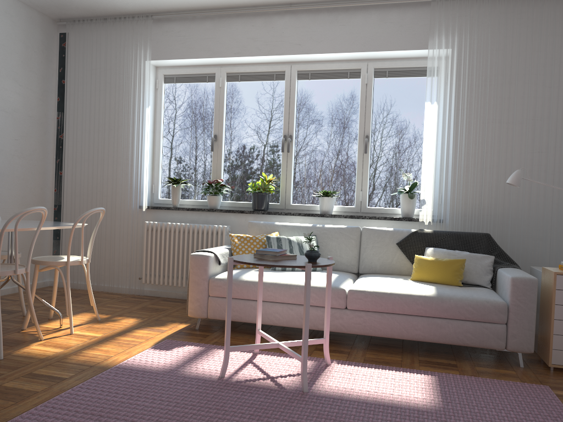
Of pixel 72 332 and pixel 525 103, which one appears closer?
pixel 72 332

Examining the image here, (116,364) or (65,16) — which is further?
(65,16)

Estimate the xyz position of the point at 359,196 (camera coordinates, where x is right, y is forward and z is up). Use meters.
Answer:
(0.76, 4.74, 0.22)

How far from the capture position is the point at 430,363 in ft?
10.5

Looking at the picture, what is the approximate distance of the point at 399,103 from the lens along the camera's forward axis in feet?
15.3

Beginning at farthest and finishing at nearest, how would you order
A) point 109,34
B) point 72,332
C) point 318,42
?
1. point 109,34
2. point 318,42
3. point 72,332

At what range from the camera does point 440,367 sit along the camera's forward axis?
123 inches

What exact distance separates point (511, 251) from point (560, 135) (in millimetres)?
1035

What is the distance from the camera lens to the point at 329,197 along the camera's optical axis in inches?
182

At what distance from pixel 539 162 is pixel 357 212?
1.62 metres

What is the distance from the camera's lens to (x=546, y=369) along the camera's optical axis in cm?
317

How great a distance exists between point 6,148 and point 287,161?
9.04 ft

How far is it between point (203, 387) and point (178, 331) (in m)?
1.23

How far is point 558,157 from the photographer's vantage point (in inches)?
158

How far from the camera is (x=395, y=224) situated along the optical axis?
14.6ft

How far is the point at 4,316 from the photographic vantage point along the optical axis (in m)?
3.96

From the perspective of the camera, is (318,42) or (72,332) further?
(318,42)

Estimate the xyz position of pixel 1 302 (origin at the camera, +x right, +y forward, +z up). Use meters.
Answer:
(-2.56, 4.46, -0.76)

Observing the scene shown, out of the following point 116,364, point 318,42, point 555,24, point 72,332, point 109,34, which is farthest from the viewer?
point 109,34

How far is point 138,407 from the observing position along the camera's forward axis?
2288 millimetres

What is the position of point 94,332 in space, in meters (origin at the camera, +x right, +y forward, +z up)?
(-1.37, 3.58, -0.83)

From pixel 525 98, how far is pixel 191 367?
342 cm

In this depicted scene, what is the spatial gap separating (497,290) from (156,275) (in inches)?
121
